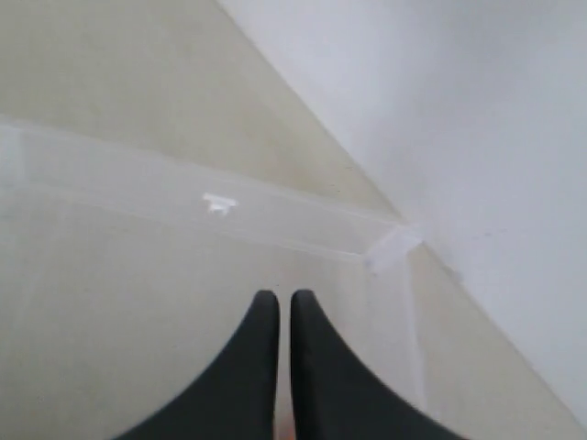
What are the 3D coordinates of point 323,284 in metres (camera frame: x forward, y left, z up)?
(0.406, -0.028, -0.075)

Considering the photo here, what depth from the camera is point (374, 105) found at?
1.580 ft

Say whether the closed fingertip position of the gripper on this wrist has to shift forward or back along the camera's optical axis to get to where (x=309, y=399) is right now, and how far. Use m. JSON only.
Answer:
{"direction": "back", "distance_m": 0.040}

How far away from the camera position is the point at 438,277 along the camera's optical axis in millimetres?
468

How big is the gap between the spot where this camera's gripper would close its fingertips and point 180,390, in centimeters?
22.5

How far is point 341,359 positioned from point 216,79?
1.586 ft

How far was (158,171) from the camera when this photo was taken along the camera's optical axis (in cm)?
34.3

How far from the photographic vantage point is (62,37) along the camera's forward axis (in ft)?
1.561

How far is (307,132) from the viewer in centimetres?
52.8

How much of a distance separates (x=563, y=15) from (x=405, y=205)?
0.746 ft

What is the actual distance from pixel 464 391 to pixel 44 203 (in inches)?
15.11

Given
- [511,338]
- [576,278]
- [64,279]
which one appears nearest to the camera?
[64,279]

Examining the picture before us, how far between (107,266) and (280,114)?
271mm

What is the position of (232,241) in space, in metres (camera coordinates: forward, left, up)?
(0.395, 0.052, -0.035)

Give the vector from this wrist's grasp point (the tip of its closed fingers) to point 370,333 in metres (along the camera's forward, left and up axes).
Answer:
(0.276, -0.069, -0.084)

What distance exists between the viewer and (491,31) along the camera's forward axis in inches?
14.73

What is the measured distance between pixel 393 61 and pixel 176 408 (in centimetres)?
43.4

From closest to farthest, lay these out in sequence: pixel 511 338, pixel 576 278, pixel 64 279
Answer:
pixel 64 279 < pixel 576 278 < pixel 511 338

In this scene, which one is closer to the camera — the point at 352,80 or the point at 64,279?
the point at 64,279

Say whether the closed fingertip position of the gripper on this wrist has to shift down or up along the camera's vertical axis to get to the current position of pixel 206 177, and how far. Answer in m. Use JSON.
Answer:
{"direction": "up", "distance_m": 0.050}

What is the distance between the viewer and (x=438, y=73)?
1.373 ft

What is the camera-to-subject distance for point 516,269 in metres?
0.427

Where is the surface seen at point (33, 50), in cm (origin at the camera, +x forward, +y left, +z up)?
(44.9, 25.4, 14.8)

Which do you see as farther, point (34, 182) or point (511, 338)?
point (511, 338)

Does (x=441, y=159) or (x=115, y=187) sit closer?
(x=115, y=187)

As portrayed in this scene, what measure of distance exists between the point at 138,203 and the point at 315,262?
0.540 feet

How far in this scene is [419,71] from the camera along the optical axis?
1.416 ft
